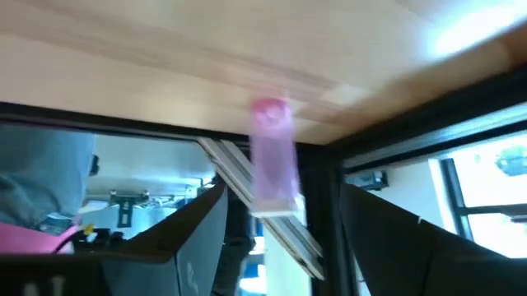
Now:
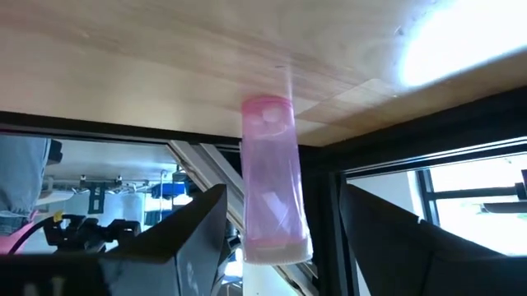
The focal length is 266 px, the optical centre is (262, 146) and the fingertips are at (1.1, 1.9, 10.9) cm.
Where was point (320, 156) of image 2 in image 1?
[324, 154]
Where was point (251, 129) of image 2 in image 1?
[256, 127]
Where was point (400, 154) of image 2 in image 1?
[394, 143]
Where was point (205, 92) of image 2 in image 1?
[221, 96]
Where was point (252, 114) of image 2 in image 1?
[256, 113]
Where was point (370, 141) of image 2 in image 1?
[361, 137]
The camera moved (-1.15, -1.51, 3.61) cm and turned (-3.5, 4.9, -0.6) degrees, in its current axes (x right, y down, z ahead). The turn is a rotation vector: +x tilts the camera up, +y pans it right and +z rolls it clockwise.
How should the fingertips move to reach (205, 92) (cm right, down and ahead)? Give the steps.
Same point in image 1: (221, 96)
Lens distortion: small
With the camera's turn undone = (221, 96) rotated by (3.5, -4.9, 0.6) degrees = (197, 77)
Parallax in y = 77 − 92 = -15 px
Pixels from centre = 77 − 146 = -69 px
Depth = (focal length × move down − pixels from centre × move ahead) / parallax = (266 × (-1.51) − (-69) × 3.61) / (-15) = (-401.66 − (-249.09)) / (-15) = -152.57 / (-15) = 10.2 cm
Right of the camera = (x − centre x) × depth / focal length = (205 − 262) × 10.2 / 266 = -2.2 cm
Down from the camera = (y − centre y) × depth / focal length = (92 − 146) × 10.2 / 266 = -2.1 cm
Offset = (right, down, depth) − fingertips = (-2.2, -2.1, 10.2) − (1.1, 1.9, 10.9) = (-3.3, -4.0, -0.7) cm
If I closed now, would that point be between the fingertips? no
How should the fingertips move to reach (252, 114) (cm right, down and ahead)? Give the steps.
Same point in image 1: (256, 113)
Lens distortion: small
With the camera's turn undone = (256, 113) rotated by (3.5, -4.9, 0.6) degrees = (233, 96)
Parallax in x = 233 − 252 = -19 px
Pixels from centre = 233 − 262 = -29 px
Depth = (focal length × move right − pixels from centre × move ahead) / parallax = (266 × (-1.15) − (-29) × 3.61) / (-19) = (-305.9 − (-104.69)) / (-19) = -201.21 / (-19) = 10.6 cm
Right of the camera = (x − centre x) × depth / focal length = (252 − 262) × 10.6 / 266 = -0.4 cm
Down from the camera = (y − centre y) × depth / focal length = (114 − 146) × 10.6 / 266 = -1.3 cm
Offset = (right, down, depth) − fingertips = (-0.4, -1.3, 10.6) − (1.1, 1.9, 10.9) = (-1.5, -3.2, -0.3) cm
If I closed now, would that point be between the fingertips? no
